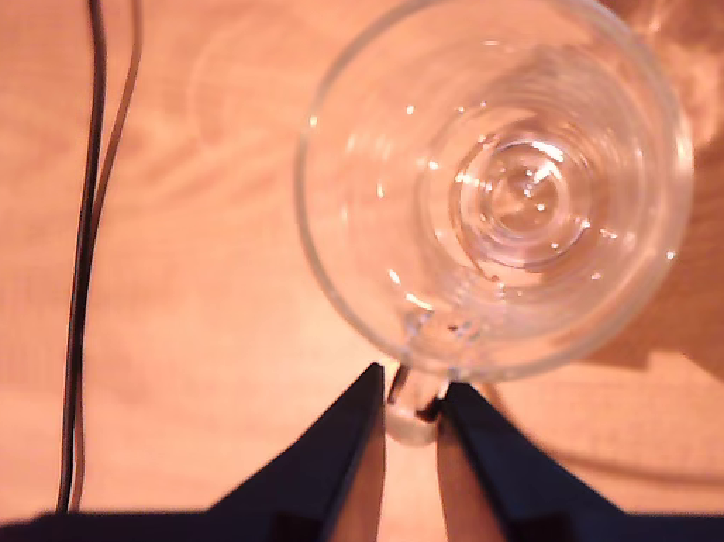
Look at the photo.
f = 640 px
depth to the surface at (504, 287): 21 cm
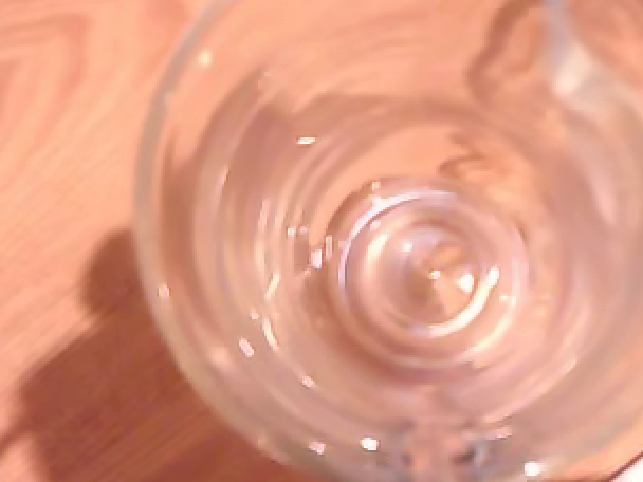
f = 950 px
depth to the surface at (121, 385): 27 cm
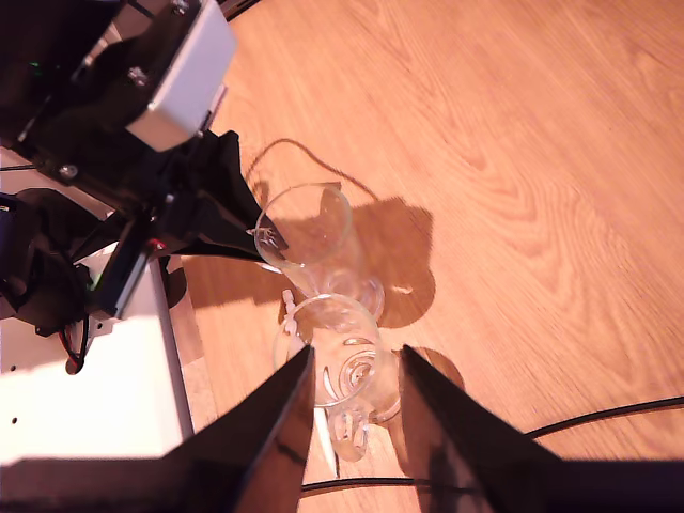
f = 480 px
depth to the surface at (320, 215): 33 cm
